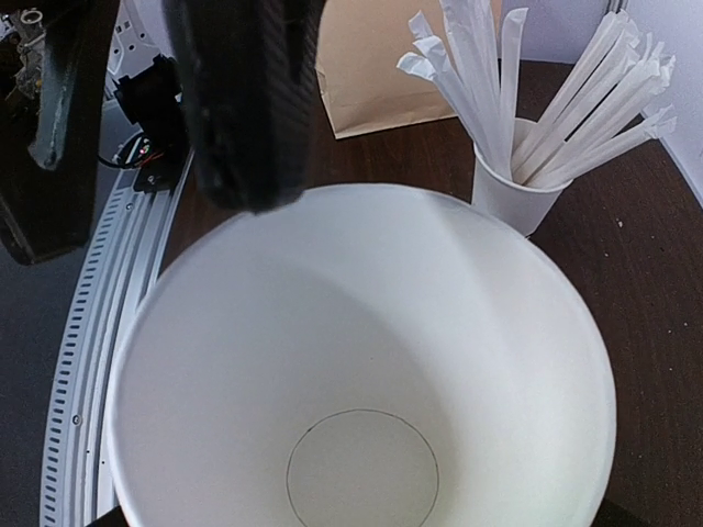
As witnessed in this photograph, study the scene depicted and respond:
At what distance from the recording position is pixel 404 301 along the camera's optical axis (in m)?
0.105

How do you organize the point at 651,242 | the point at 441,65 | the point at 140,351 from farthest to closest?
the point at 651,242 > the point at 441,65 > the point at 140,351

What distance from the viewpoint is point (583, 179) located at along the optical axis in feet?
1.287

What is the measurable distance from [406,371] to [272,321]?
4.8 cm

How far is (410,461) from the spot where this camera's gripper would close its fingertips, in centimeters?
3.8

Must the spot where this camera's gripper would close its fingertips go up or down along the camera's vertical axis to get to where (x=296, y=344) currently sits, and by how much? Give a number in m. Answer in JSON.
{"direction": "up", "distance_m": 0.030}

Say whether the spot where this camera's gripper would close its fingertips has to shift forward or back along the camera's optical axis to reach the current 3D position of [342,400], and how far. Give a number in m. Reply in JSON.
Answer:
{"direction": "forward", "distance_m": 0.033}

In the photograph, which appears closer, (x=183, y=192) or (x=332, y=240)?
(x=332, y=240)

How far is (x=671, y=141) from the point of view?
0.425 metres

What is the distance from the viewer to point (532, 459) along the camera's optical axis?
0.070 m

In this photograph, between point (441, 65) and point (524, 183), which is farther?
point (524, 183)

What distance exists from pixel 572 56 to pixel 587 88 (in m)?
0.482

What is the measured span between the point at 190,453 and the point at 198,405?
1.2 centimetres

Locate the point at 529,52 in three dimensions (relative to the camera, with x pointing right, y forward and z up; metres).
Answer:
(0.312, 0.550, 0.377)

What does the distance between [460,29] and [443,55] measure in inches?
0.77

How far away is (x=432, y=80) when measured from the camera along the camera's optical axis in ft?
0.658

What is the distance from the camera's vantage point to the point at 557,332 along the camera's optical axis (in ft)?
0.229

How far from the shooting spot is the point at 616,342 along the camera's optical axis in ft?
0.950

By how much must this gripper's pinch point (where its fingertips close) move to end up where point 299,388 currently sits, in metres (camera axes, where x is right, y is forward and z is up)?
(-0.020, 0.021, 0.014)

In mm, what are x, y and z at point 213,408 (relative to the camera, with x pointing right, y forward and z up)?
(-35, 81, -36)

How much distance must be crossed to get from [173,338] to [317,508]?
8.3 cm

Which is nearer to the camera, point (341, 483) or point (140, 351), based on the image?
point (140, 351)

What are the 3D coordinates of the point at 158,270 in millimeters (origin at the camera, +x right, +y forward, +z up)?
(-220, 374, -11)

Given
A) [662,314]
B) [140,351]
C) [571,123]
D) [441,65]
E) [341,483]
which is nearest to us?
[140,351]

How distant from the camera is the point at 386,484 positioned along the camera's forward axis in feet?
0.380

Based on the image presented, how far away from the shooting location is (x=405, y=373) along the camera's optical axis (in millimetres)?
117

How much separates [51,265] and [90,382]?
20.6 cm
